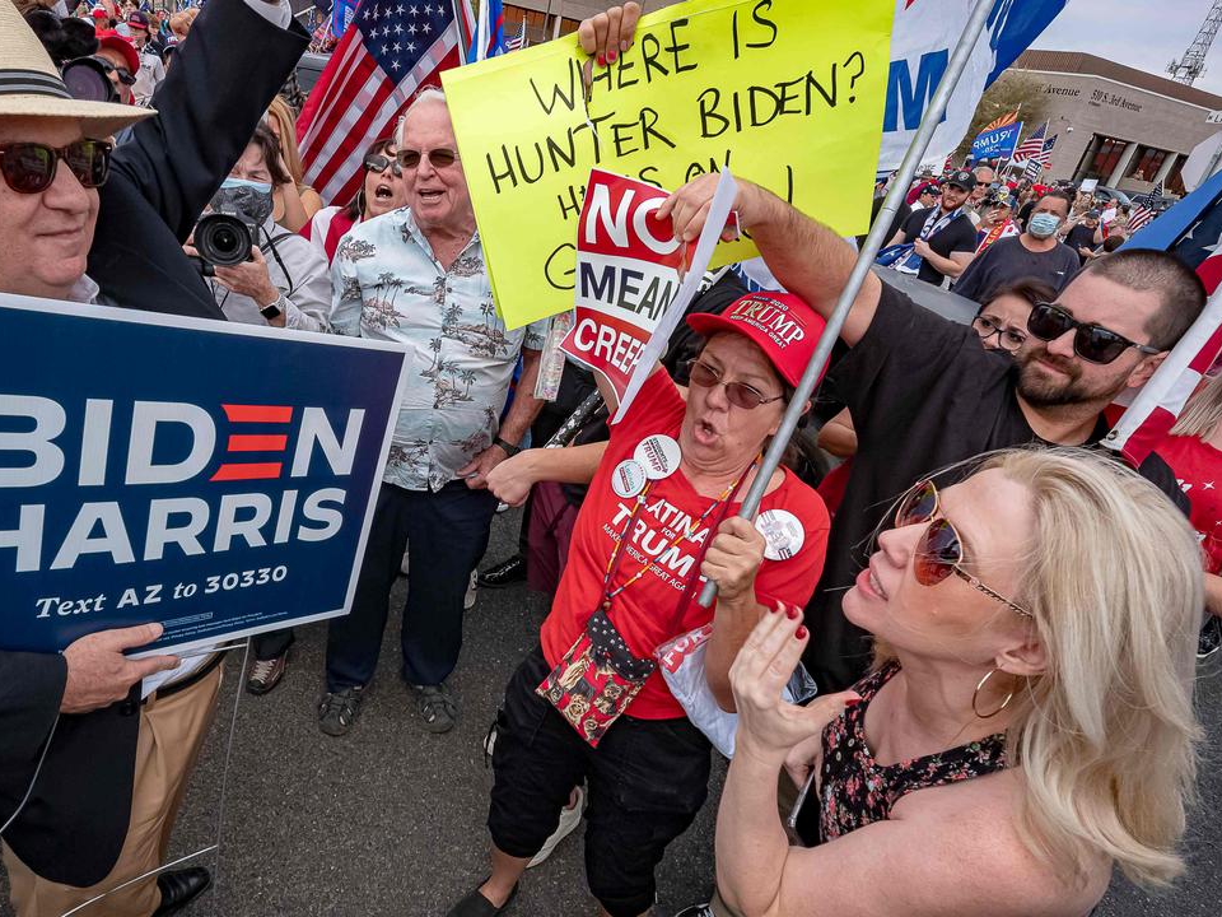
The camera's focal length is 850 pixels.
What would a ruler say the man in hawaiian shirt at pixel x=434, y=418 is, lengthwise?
4.8 ft
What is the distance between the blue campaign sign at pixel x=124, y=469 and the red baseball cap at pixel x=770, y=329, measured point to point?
3.2 ft
